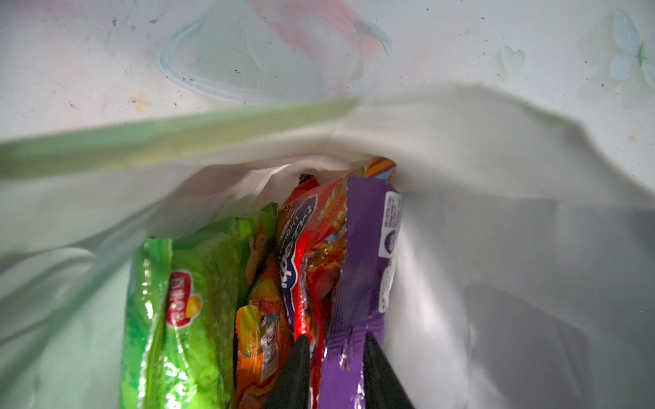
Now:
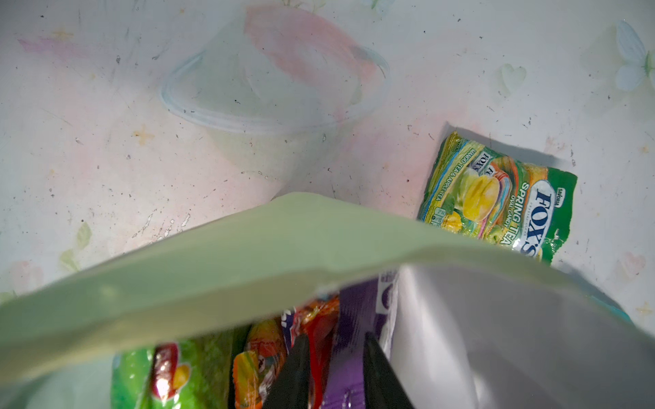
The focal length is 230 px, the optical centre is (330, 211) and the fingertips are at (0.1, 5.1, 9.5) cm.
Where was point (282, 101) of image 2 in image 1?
[284, 73]
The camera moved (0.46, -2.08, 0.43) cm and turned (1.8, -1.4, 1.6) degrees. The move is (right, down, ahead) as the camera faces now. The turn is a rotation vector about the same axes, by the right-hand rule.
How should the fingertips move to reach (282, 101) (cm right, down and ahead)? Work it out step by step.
In image 1: (284, 73)
Lens distortion: small, but non-square pixels can throw off triangulation
Depth by eye ≈ 28.7 cm
Right of the camera ≈ -5.9 cm
Down from the camera ≈ -12.9 cm
From the fingertips = (right, down, depth) − fingertips = (-5.9, -12.9, 28.7) − (0.1, 5.1, 9.5) = (-6.0, -18.0, 19.2) cm
Would closing now pinch that exact spot? no
